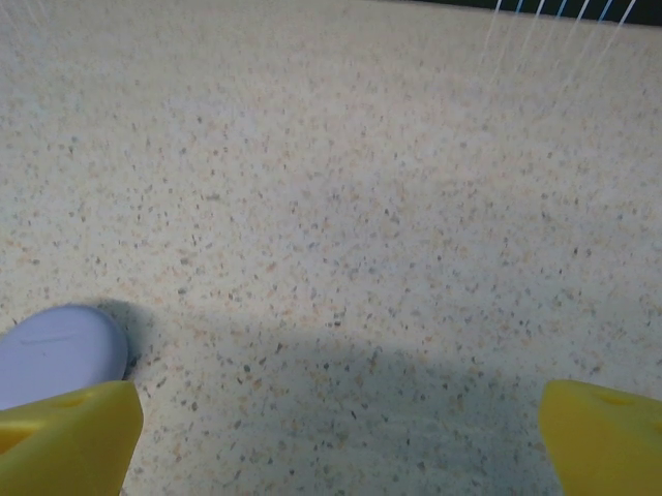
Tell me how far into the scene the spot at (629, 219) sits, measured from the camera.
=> The camera is 22 cm from the spot at (629, 219).
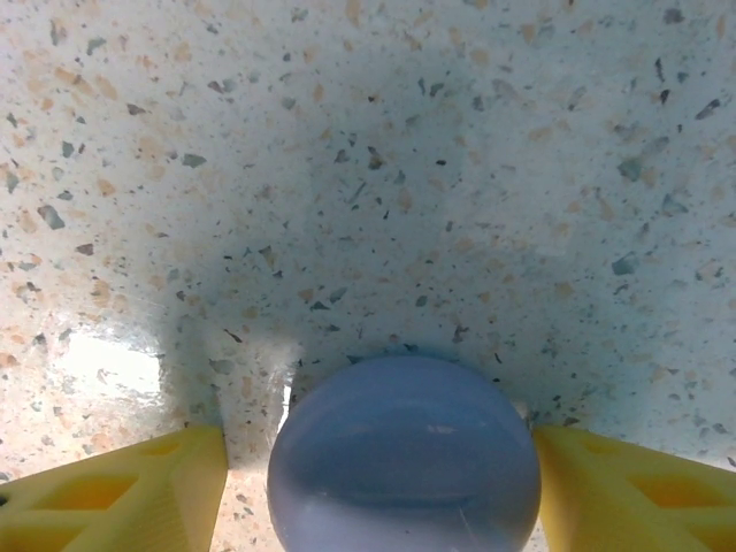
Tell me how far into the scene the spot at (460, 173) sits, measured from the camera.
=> The camera is 8 cm from the spot at (460, 173).
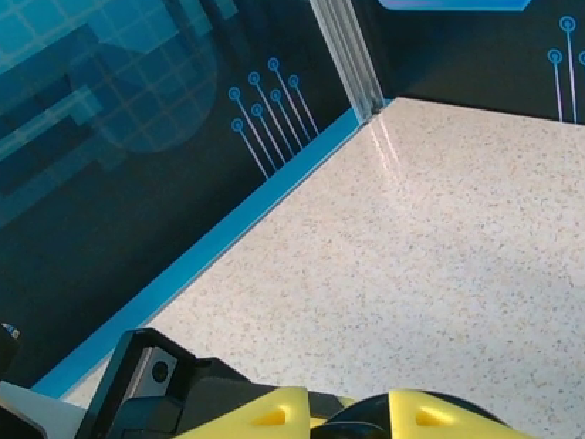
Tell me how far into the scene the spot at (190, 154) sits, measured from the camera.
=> The camera is 74 cm from the spot at (190, 154).
